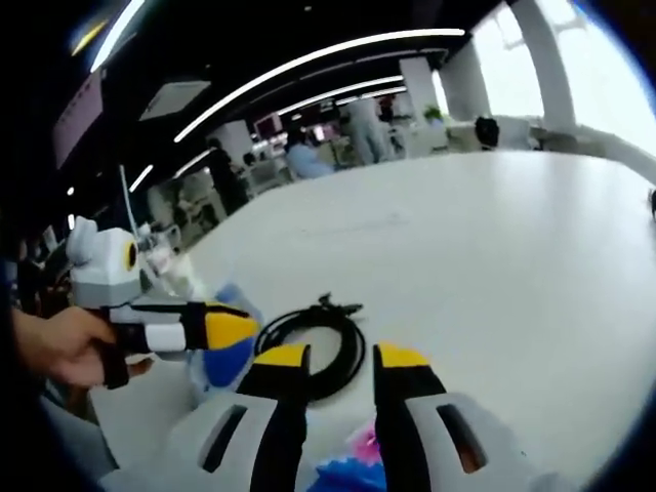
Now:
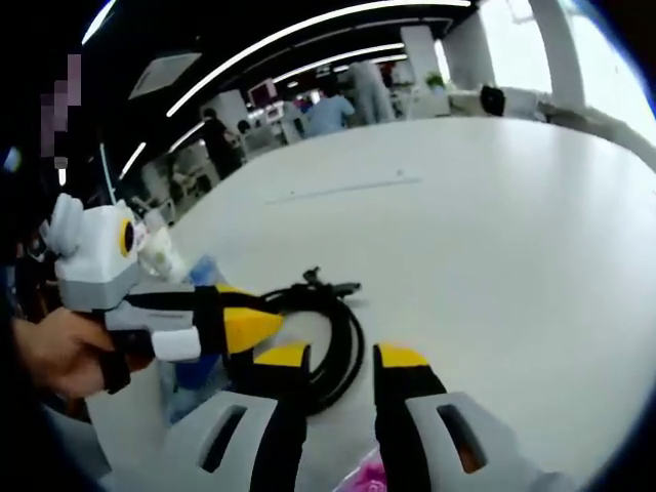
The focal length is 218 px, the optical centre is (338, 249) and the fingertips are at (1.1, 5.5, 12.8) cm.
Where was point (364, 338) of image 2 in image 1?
[366, 345]
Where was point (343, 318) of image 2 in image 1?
[351, 332]
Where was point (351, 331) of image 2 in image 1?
[356, 342]
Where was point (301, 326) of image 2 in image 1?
[315, 338]
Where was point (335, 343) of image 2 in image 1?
[344, 348]
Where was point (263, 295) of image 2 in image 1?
[284, 315]
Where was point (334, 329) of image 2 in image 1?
[343, 341]
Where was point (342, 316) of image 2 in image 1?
[350, 330]
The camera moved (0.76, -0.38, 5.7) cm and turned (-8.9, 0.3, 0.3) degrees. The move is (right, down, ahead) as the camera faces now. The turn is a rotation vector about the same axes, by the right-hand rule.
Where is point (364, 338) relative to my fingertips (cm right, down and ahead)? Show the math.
In image 1: (366, 345)
Lens distortion: too large to triangulate
Depth ≈ 14.5 cm
Right of the camera ≈ 1.8 cm
Down from the camera ≈ 6.3 cm
From the fingertips = (right, down, depth) - fingertips = (1.8, 6.3, 14.5) - (1.1, 5.5, 12.8) = (0.7, 0.8, 1.7) cm
Between the fingers? no
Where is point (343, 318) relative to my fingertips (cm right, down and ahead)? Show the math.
In image 1: (351, 332)
Lens distortion: too large to triangulate
Depth ≈ 15.0 cm
Right of the camera ≈ 0.4 cm
Down from the camera ≈ 4.9 cm
From the fingertips = (right, down, depth) - fingertips = (0.4, 4.9, 15.0) - (1.1, 5.5, 12.8) = (-0.7, -0.6, 2.2) cm
Between the fingers? no
